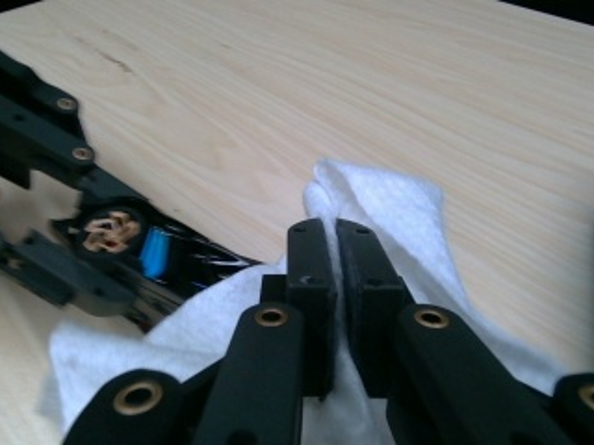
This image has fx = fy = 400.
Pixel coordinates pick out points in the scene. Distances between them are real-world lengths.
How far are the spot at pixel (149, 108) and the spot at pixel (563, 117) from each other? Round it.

11 in.

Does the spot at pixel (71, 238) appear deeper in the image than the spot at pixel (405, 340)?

Yep.

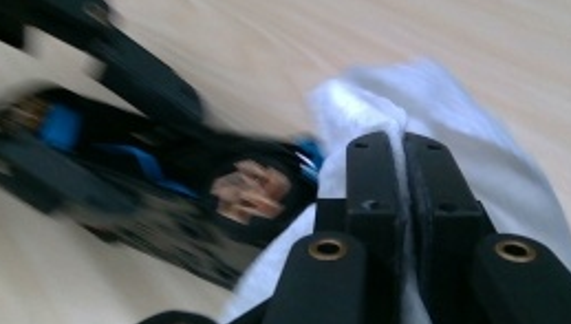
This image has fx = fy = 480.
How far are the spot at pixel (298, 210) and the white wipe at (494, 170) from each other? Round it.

2 in.

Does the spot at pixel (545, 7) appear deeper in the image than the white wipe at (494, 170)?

Yep.

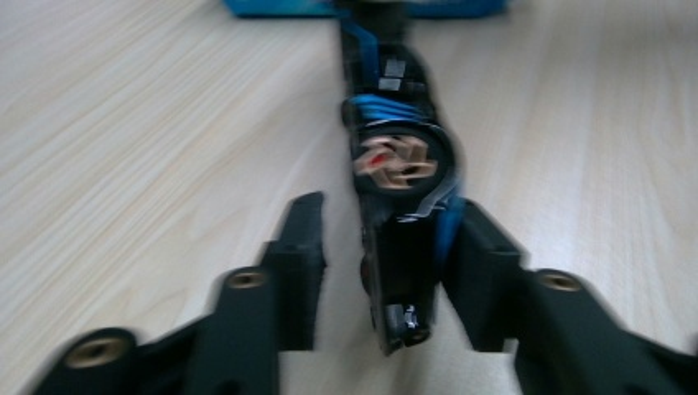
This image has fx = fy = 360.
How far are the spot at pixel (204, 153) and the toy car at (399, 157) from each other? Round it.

5 in.

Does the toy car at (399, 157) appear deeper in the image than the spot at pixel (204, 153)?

Nope.

